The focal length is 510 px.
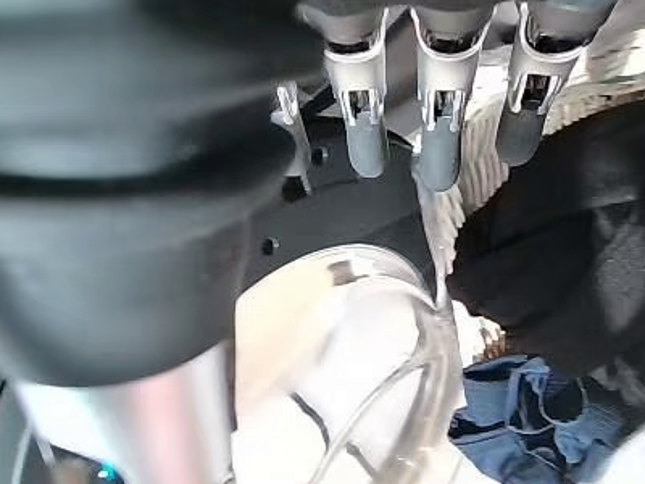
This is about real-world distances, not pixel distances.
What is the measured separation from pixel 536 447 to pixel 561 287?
14.4 cm

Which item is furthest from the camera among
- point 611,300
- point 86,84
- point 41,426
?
point 611,300

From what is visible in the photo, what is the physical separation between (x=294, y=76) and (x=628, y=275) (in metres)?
0.22

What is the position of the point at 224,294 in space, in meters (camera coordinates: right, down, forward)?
(-0.013, 0.007, 0.071)

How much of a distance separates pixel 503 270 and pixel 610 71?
0.11 m

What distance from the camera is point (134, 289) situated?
0.06 meters

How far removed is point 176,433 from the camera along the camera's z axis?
0.08 metres

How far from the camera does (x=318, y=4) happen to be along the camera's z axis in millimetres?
84

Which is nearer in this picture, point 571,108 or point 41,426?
point 41,426

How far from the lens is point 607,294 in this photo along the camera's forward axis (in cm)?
23.4

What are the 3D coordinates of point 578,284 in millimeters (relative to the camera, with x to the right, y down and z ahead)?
(127, 21, 242)

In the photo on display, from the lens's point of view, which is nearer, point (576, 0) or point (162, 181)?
point (162, 181)

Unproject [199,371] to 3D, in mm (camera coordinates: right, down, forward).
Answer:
(-18, 19, 74)

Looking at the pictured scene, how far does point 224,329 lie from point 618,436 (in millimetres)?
301

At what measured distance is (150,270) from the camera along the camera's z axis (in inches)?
2.47

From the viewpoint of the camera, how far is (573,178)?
244mm

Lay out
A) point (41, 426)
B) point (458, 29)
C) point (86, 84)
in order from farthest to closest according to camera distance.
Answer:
point (458, 29) → point (41, 426) → point (86, 84)

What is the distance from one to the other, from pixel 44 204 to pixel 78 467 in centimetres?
4.2

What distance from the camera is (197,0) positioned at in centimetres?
5.1

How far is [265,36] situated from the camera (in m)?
0.06

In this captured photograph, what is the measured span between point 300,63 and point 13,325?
46 millimetres

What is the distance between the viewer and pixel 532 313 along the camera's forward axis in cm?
25.8

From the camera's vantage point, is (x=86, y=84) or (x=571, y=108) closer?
(x=86, y=84)
